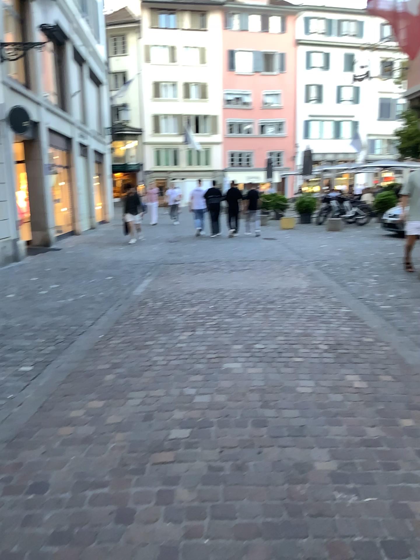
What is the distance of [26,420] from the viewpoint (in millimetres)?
2793

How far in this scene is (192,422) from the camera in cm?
262

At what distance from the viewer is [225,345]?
392 cm

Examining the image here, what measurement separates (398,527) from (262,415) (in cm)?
100

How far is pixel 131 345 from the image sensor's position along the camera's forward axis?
404 cm

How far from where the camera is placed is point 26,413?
2.88 metres

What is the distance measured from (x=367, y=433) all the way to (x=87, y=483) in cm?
143

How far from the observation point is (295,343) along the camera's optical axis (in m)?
3.92

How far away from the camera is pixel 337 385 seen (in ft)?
10.1

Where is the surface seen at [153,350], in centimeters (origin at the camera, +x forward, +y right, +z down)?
(389, -47, 64)

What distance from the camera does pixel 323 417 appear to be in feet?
8.59

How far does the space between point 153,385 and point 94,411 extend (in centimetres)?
47

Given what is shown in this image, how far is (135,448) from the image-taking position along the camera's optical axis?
2367mm

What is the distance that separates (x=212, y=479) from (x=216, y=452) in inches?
8.6

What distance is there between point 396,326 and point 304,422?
2.23m

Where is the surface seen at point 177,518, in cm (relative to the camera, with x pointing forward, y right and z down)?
(184, -13, 96)

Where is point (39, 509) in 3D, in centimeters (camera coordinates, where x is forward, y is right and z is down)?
(193, -70, 98)
